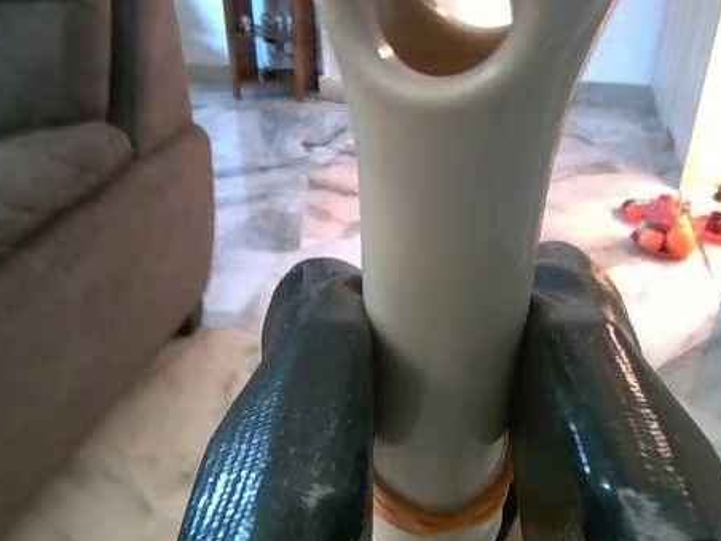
- Which one is deeper in the image, the point at (382, 184) or the point at (24, 240)?
- The point at (24, 240)
- Which one is deeper in the image, the point at (394, 460) or the point at (450, 43)?
- The point at (394, 460)
- Which one is deeper in the image, the point at (83, 340) or the point at (689, 428)?
- The point at (83, 340)
- I need the actual distance from the point at (689, 428) to the point at (464, 498), not the on-screen one. [inches]
- 1.6 in
- how far apart the point at (24, 240) and the point at (83, 340)
[inches]
- 6.8 in
